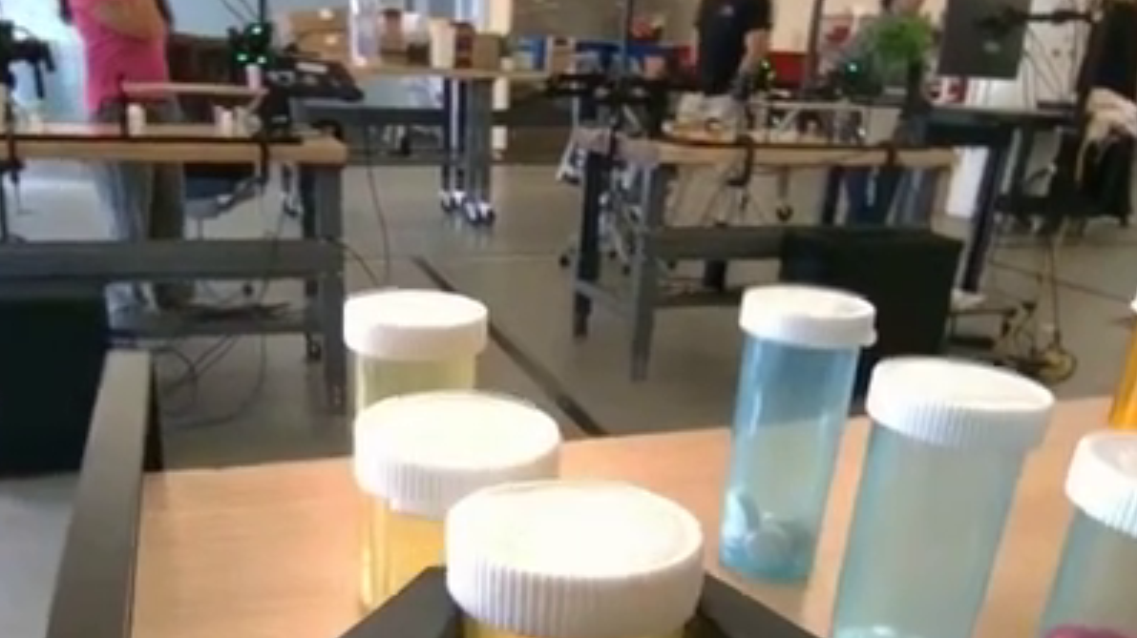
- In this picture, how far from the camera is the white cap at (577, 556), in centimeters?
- Looks like 9.2 cm.
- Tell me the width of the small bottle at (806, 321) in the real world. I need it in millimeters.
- I'd put it at 23 mm.
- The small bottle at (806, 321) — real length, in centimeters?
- I'd guess 6.6 cm.
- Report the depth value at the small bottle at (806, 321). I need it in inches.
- The small bottle at (806, 321) sits about 7.5 in away.
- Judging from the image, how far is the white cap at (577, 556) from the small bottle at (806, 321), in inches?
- roughly 4.7 in
